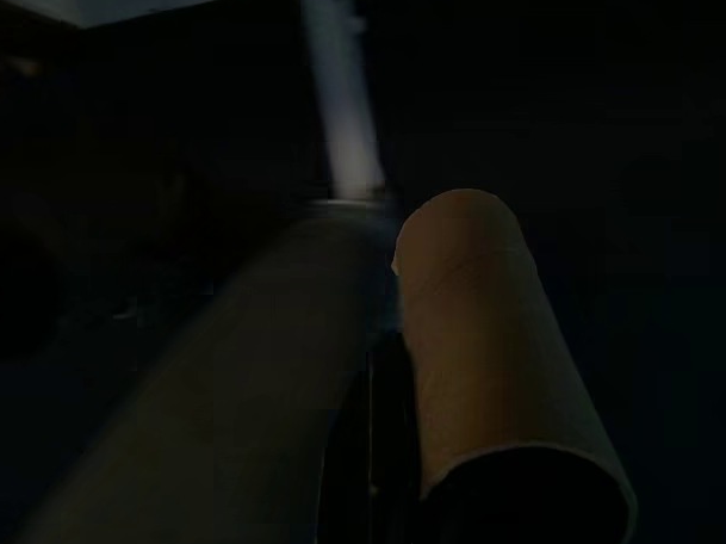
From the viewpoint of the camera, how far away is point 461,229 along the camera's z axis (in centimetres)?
11.3

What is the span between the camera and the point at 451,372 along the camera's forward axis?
0.079 metres

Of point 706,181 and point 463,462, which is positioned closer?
point 463,462

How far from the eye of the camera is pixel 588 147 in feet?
1.727

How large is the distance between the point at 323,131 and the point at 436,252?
485 millimetres

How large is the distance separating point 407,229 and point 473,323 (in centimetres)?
5.2

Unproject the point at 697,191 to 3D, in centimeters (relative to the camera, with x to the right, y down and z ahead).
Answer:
(37.9, -9.1, 52.6)

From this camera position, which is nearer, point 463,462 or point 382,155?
point 463,462

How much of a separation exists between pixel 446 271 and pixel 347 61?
1.637 feet

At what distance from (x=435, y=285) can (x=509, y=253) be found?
20 millimetres

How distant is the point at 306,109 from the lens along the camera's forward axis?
55.7 centimetres

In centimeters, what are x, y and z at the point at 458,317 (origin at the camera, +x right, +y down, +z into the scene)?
(1.8, 0.8, 8.8)

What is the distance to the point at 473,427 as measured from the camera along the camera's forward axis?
69 millimetres

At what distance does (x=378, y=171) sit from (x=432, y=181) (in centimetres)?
6.5

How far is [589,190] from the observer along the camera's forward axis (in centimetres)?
53.9

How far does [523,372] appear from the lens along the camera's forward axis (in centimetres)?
7.6

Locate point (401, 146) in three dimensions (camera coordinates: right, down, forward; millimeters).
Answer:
(44, -149, 554)

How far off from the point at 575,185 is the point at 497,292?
508 millimetres

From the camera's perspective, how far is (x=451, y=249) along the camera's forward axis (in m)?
0.108

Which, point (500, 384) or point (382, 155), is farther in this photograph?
point (382, 155)

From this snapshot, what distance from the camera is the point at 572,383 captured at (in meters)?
0.078
